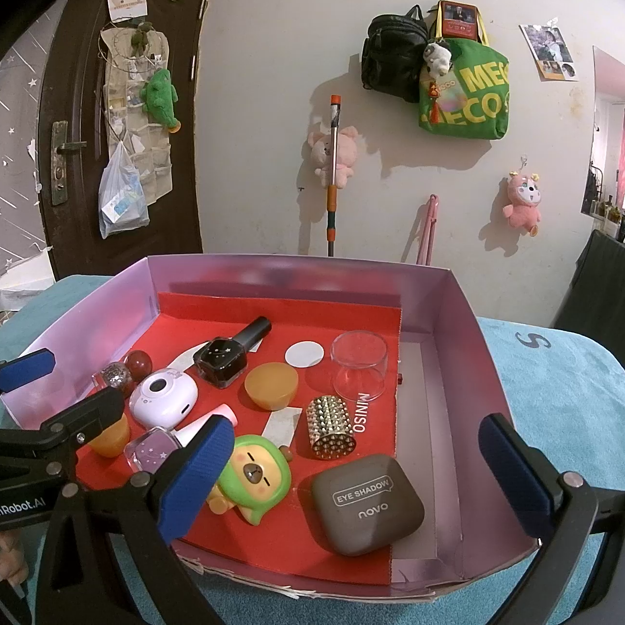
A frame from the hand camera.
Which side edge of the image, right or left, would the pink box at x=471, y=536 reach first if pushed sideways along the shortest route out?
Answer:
Right
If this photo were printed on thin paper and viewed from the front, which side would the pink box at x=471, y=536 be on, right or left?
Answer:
Right
